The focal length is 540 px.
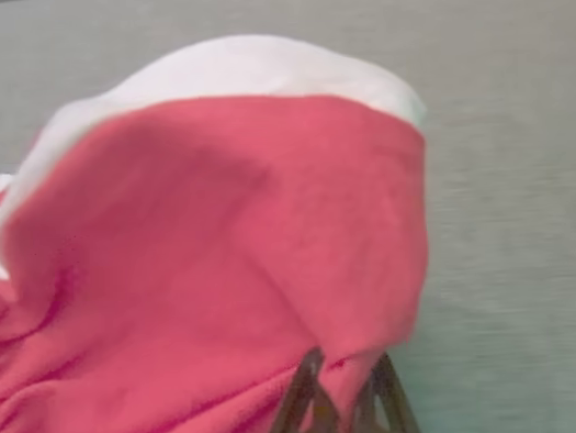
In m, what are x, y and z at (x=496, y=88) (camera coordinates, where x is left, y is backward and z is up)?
(-0.083, -0.220, 0.050)

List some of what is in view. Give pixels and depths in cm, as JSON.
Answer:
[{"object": "garment", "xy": [160, 242], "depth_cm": 12.5}]

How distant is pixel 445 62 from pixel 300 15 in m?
0.07

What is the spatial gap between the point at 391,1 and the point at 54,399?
0.22 metres

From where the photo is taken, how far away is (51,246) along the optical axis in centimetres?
13.2

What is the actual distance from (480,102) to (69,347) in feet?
0.56

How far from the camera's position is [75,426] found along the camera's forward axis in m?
0.12

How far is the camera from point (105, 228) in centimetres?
12.7

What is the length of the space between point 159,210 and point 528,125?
14.8cm

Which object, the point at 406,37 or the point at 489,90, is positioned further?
the point at 406,37

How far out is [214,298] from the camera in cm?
12.3

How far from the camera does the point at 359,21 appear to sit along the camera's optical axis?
0.842 feet

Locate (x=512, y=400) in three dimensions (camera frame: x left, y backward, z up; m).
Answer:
(-0.064, -0.143, -0.052)

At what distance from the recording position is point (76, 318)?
0.445 ft

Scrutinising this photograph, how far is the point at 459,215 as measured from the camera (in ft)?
0.60

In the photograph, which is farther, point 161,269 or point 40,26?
point 40,26

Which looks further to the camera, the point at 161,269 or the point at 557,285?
the point at 557,285

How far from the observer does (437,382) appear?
148 mm
